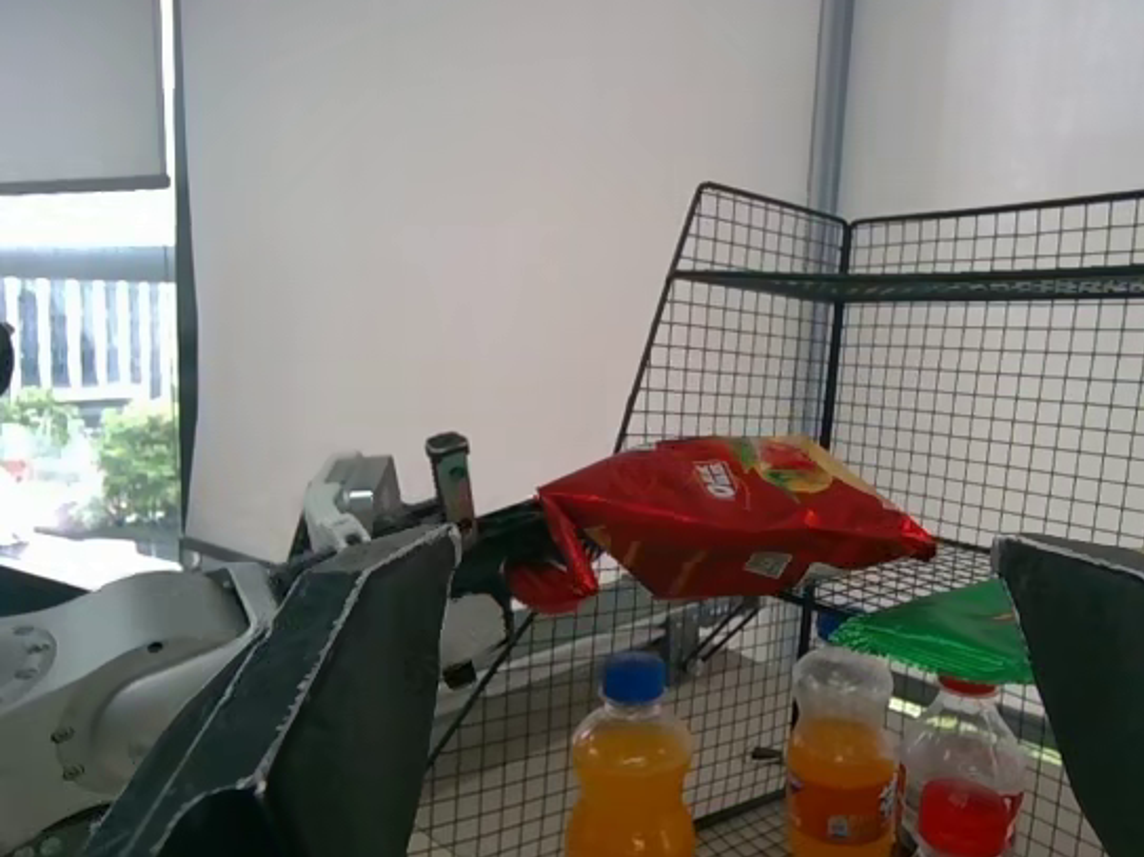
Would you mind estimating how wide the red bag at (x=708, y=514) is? 66 millimetres
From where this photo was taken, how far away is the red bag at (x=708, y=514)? 311 millimetres
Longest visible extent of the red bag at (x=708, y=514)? 132 millimetres
